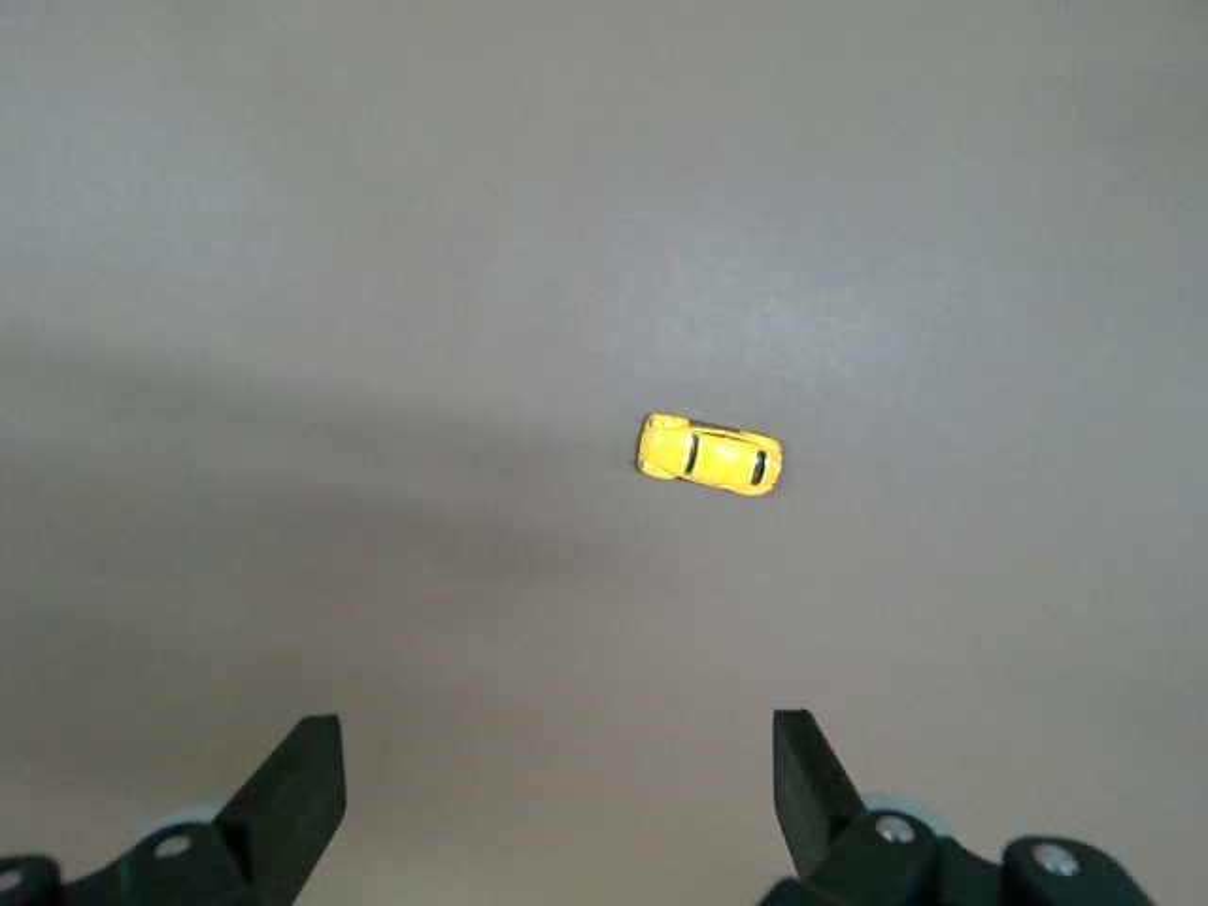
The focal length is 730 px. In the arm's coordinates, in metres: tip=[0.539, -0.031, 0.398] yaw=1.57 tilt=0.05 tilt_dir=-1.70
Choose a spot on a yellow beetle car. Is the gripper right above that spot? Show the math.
Yellow beetle car: pixel (723, 457)
Going straight down, the gripper lands at: (613, 475)
Error right in the picture ≈ 0.080 m
Error up in the picture ≈ 0.018 m
Picture right, in the arm's axes = (cos(yaw), sin(yaw)) = (cos(1.57), sin(1.57)) = (0.001, 1.000)
Picture up, in the arm's axes = (-sin(yaw), cos(yaw)) = (-1.000, 0.001)
Move = error right · picture right + error up · picture up = 0.080 · (0.001, 1.000) + 0.018 · (-1.000, 0.001) = (-0.018, 0.080) m
Target = tip + move = (0.539, -0.031) + (-0.018, 0.080) = (0.521, 0.049) m
Length of the move = √((-0.018)² + 0.080²) = 0.082 m
Lined up (within 0.02 m)? 0.082 ≥ 0.02, so no
